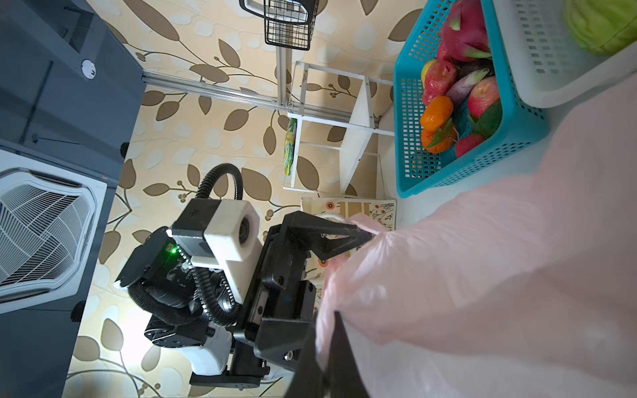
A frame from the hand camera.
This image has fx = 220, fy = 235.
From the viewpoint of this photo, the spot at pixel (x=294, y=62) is 72 centimetres away.
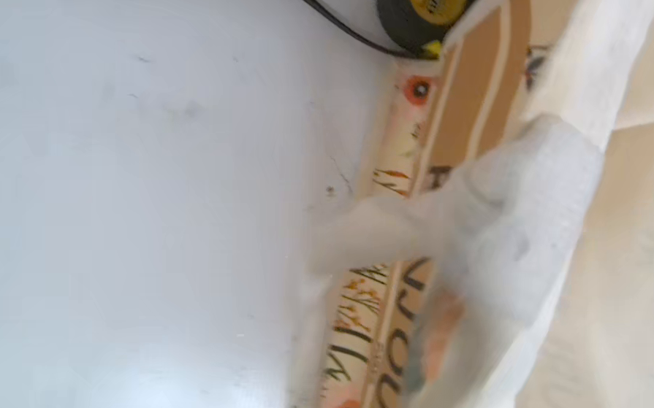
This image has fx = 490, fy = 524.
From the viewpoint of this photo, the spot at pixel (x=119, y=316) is 34 centimetres away.
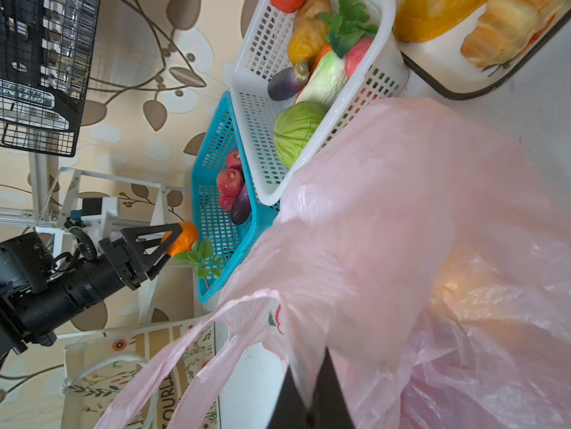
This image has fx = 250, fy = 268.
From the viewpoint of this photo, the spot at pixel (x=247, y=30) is 52 centimetres away.
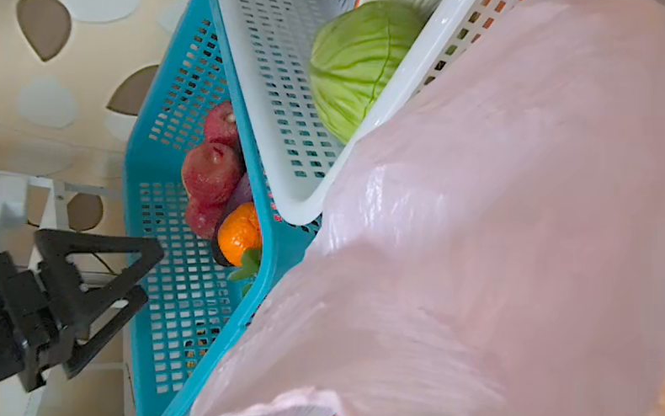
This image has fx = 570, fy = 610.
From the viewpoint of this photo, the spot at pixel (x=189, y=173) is 60 centimetres away.
